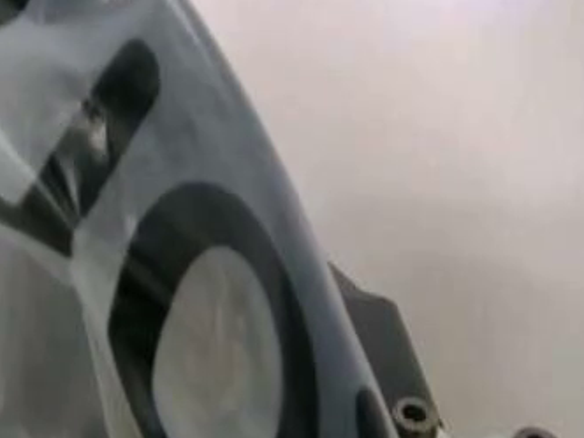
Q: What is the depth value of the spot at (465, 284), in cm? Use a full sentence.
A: The distance from the camera to the spot at (465, 284) is 38.2 centimetres.
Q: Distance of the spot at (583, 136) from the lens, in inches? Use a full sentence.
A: In this image, the depth of the spot at (583, 136) is roughly 13.3 inches.
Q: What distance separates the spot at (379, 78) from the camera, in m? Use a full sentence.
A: Along the camera's viewing axis, the spot at (379, 78) is 0.366 metres out.
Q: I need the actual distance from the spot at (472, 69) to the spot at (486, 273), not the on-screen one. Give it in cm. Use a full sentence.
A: The 3D distance between the spot at (472, 69) and the spot at (486, 273) comes to 9.7 centimetres.
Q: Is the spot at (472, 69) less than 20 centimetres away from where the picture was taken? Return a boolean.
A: False
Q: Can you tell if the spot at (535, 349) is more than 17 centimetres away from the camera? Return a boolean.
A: True
